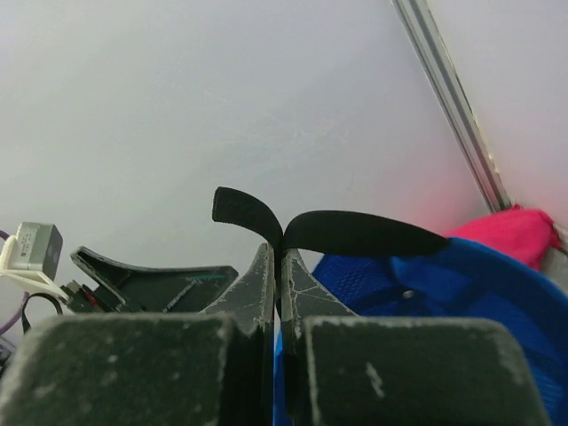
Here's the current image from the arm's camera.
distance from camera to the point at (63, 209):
62.5 cm
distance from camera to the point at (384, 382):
3.1 cm
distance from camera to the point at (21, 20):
50.6 cm
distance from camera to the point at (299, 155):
62.3 cm
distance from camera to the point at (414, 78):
58.4 cm
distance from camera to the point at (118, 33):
52.3 cm
